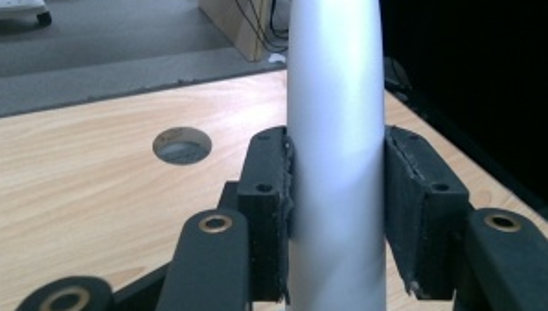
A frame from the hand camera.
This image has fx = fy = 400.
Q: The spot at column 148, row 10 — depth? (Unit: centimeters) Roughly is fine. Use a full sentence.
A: From the viewpoint of this photo, the spot at column 148, row 10 is 185cm away.
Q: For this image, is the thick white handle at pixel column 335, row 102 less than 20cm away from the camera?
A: Yes.
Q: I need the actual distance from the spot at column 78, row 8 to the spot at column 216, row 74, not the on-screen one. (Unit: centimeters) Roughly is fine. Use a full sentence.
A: The segment joining the spot at column 78, row 8 and the spot at column 216, row 74 has a length of 77cm.
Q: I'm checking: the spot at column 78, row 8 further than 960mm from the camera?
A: Yes.
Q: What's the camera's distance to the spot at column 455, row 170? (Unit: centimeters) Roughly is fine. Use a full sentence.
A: The distance between the lens and the spot at column 455, row 170 is 37cm.
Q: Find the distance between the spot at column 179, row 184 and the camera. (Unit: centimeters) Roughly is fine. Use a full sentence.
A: The spot at column 179, row 184 appears at a camera distance of 31cm.
